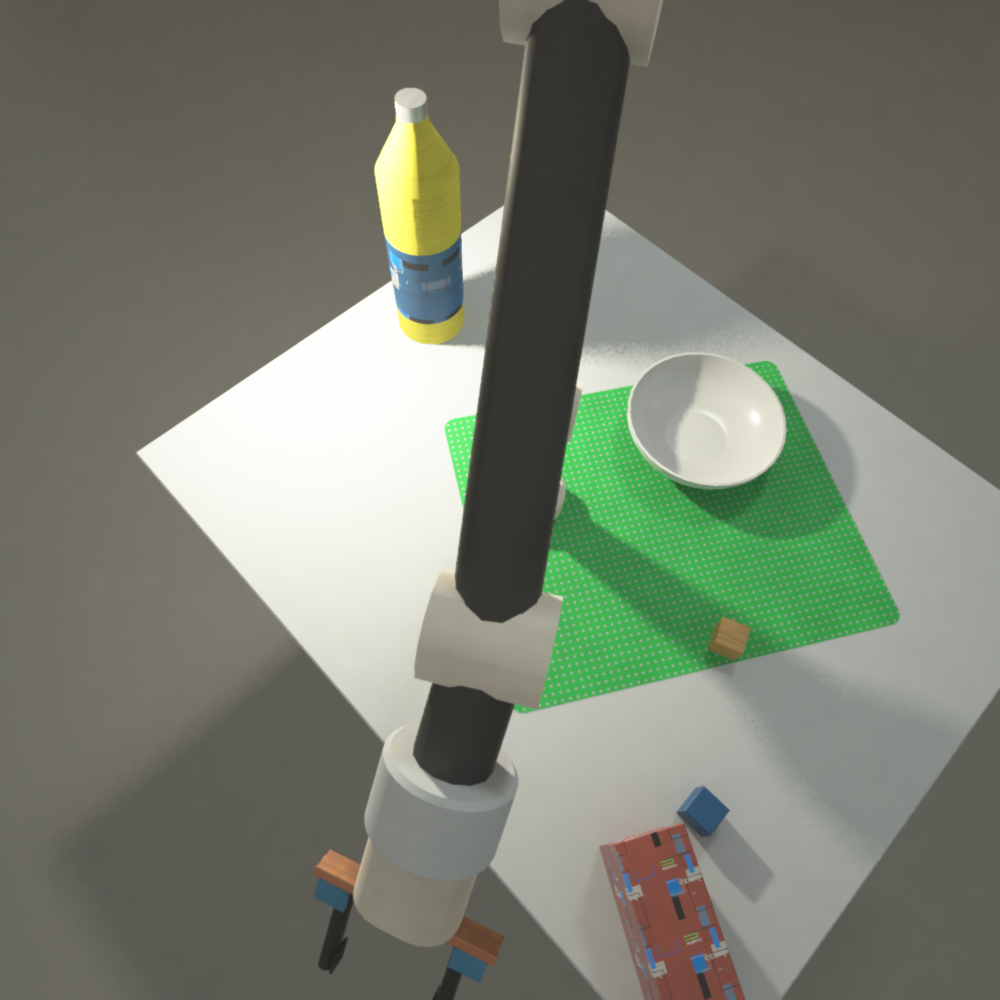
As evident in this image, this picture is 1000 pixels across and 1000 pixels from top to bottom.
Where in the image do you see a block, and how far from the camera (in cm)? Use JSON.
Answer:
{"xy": [729, 638], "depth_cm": 74.1}

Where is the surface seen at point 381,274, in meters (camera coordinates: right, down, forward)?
(-0.352, -0.670, 2.130)

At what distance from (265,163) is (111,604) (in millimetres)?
1501

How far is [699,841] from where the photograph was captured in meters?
0.683

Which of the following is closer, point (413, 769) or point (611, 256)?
point (413, 769)

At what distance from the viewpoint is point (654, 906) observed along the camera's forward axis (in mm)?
579

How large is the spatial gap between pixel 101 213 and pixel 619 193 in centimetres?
162.1

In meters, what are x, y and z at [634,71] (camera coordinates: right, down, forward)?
(0.485, -1.546, 2.587)

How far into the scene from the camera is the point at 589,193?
0.290 metres

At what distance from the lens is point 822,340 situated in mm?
2056

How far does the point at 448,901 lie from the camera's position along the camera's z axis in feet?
1.188

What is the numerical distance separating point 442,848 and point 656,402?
65.7 centimetres

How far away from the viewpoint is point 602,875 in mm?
668

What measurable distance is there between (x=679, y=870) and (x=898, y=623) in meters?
0.386

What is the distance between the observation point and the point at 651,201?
2293mm

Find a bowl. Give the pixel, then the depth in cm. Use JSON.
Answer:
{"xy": [706, 420], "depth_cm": 89.0}

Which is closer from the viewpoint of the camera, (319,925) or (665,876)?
(665,876)

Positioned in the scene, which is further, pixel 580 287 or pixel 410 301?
pixel 410 301

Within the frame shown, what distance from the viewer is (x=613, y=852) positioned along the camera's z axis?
0.611m
